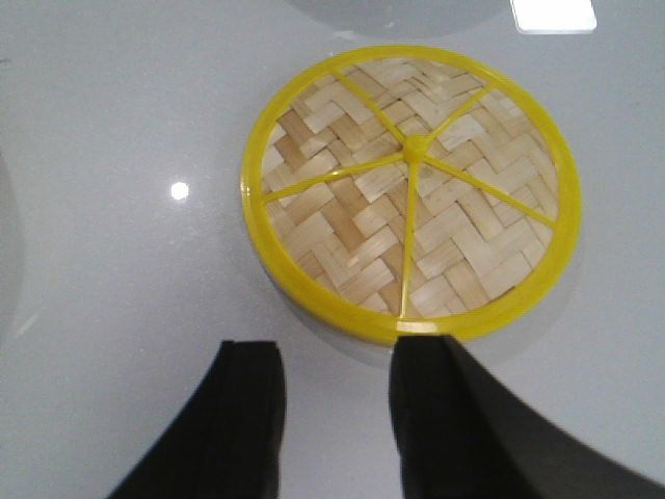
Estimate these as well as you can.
Is it the spot at x=173, y=438 or the woven lid located at x=407, y=189 that's closer to the camera?
(A) the woven lid located at x=407, y=189
(B) the spot at x=173, y=438
(B)
depth from camera for the spot at x=477, y=255
(A) 29.7 cm
(B) 42.3 cm
(A)
Relative to the camera, is the spot at x=60, y=411 nearer than the spot at x=655, y=116?
(A) No
(B) Yes
(B)
Estimate the camera's range to the spot at x=603, y=352.
(A) 30.5 cm
(B) 17.0 cm
(A)
Looking at this photo, what's the depth of the spot at x=530, y=268?
(A) 30.1 cm
(B) 20.6 cm
(A)
What depth does the camera see the spot at x=334, y=321 at?
(A) 29.0 cm
(B) 55.1 cm
(A)
Find the real distance, not the image one, between the spot at x=477, y=255 and the woven lid located at x=407, y=189.
(A) 9.3 cm
(B) 5.6 cm
(B)
